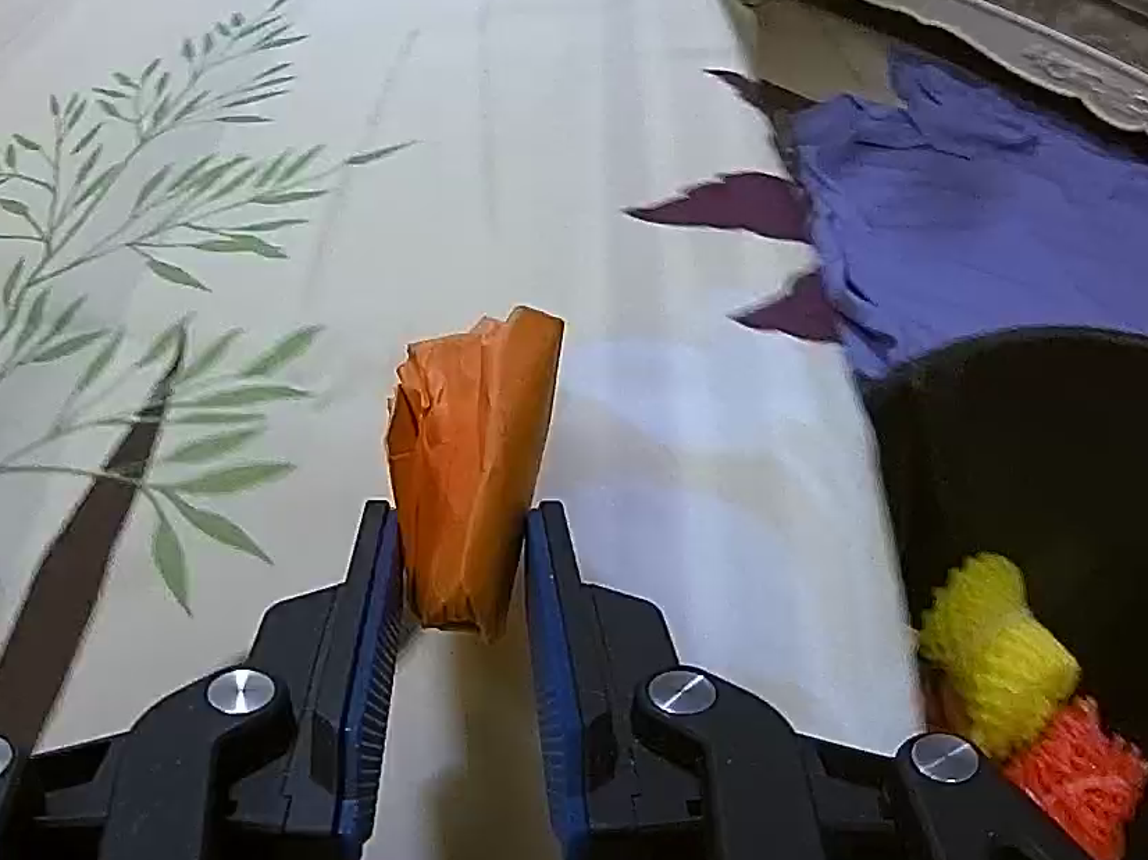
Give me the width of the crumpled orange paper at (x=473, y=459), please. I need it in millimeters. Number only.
23
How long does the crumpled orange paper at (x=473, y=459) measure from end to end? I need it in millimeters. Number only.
47
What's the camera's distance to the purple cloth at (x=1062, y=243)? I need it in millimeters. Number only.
1065
